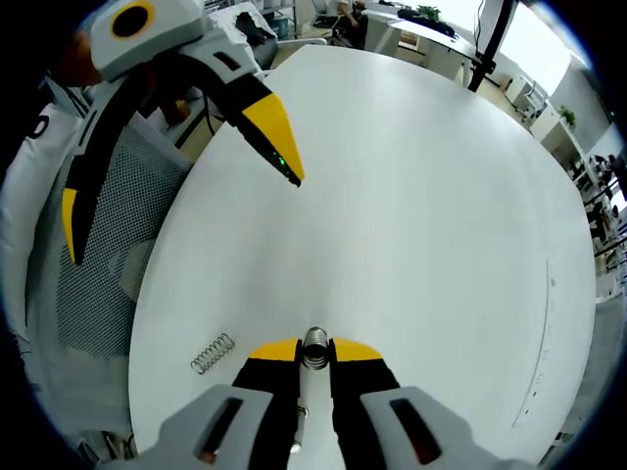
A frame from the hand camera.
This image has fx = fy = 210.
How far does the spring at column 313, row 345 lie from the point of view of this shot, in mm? 104 mm
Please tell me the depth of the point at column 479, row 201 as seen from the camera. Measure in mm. 209 mm
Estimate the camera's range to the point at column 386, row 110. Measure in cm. 25.6 cm
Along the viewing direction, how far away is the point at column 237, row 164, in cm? 22.0 cm
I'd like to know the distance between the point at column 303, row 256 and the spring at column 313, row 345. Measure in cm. 9.5 cm
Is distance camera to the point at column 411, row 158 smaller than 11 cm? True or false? false
